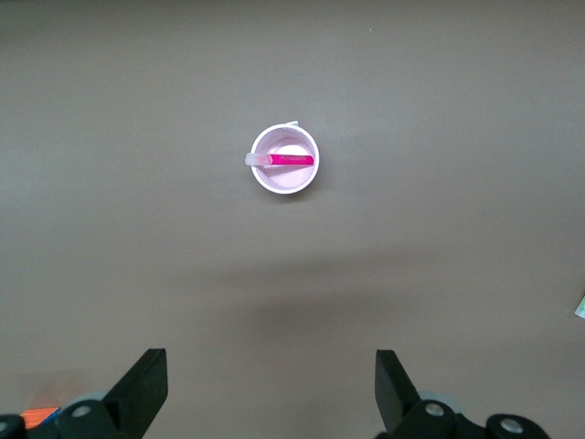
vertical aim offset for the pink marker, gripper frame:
0.118 m up
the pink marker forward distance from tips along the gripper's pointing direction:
0.297 m
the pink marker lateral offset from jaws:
0.044 m left
